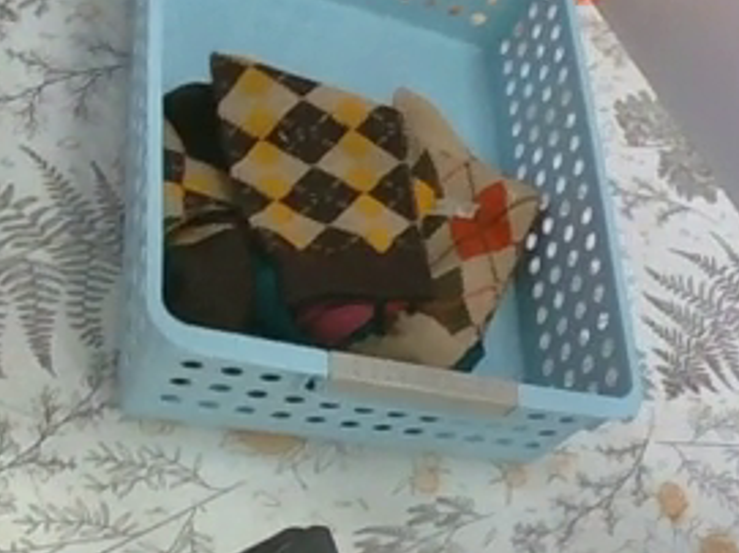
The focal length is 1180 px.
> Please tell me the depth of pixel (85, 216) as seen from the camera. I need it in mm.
Approx. 549 mm.
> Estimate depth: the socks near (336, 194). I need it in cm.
Approx. 53 cm.
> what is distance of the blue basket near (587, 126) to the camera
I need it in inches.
Approx. 23 in.
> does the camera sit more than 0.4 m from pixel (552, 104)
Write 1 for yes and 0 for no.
1
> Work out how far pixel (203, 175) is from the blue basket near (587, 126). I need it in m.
Approx. 0.19 m.
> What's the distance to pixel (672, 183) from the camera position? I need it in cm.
Approx. 73 cm.
